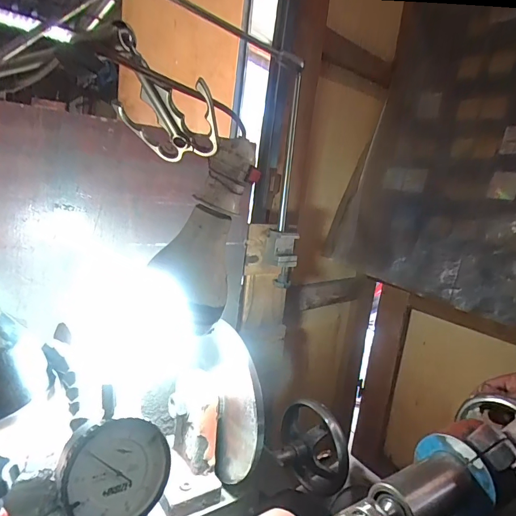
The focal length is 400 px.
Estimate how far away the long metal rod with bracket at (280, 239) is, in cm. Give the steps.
Endpoints: (297, 71), (284, 287)
Actual size ≈ 37.9 cm
Size in the image = √((297 − 284)² + (287 − 71)²) = 216 px
Depth = focal length × actual size ÷ size in the image = 400 × 37.9 ÷ 216 = 70.2 cm
